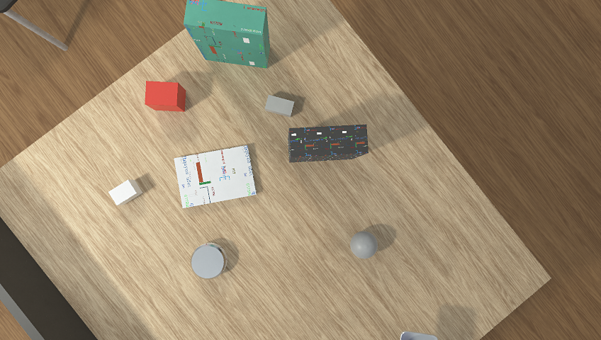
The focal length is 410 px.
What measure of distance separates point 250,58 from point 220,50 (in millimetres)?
74

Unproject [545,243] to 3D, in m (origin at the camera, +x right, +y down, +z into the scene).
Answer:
(1.209, 0.362, 2.018)

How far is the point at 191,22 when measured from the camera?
804 millimetres

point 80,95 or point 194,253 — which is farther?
point 80,95

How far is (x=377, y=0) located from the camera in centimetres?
202.8

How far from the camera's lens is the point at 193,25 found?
804 millimetres

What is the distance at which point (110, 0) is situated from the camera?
1.971 m

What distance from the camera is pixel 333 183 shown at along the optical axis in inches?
40.77

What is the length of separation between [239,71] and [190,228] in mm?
413

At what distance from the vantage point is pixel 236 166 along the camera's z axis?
1010mm

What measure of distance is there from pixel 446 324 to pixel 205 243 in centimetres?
63.8

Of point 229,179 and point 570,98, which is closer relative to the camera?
point 229,179

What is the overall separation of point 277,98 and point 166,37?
1.222 meters

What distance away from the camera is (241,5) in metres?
0.810

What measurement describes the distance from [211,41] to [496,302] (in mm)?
941

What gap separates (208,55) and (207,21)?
0.627ft

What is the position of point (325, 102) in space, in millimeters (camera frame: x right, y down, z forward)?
(64, -173, 1043)

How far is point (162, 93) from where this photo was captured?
949mm

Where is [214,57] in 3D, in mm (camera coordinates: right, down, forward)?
(-211, -276, 1004)

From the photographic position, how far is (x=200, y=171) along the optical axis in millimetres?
1006

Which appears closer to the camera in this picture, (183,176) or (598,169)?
(183,176)
